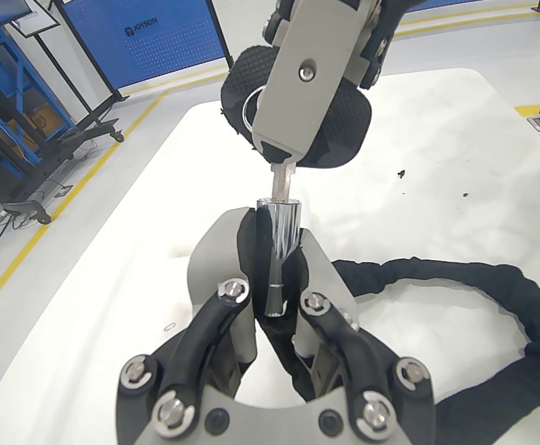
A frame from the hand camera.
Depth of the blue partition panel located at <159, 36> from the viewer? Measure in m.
2.810m
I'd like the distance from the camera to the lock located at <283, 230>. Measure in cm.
10.4cm
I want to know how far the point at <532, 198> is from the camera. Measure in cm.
26.0cm
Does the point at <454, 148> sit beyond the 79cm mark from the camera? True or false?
false
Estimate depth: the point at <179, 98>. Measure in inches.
108.5in
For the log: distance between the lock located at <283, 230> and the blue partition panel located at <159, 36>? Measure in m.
3.535m
